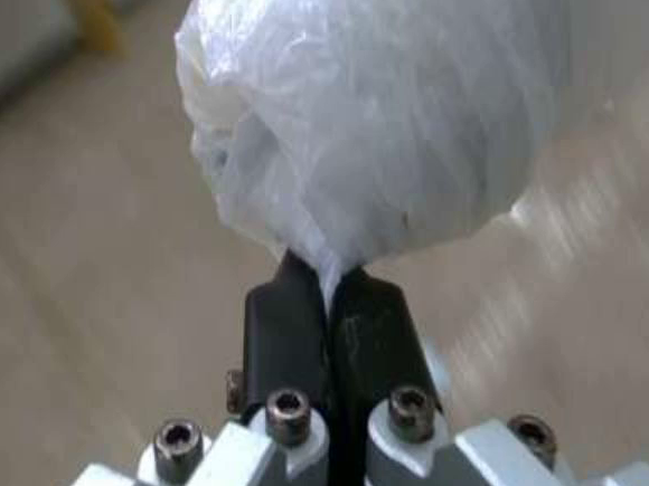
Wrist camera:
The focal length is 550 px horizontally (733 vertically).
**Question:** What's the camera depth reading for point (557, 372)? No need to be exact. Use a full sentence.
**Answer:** From where the picture was taken, point (557, 372) is about 60 cm away.

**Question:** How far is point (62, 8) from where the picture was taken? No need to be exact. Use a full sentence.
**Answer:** In this image, the depth of point (62, 8) is roughly 208 cm.

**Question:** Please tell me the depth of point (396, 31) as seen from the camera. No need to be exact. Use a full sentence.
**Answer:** The distance from the camera to point (396, 31) is 12 cm.

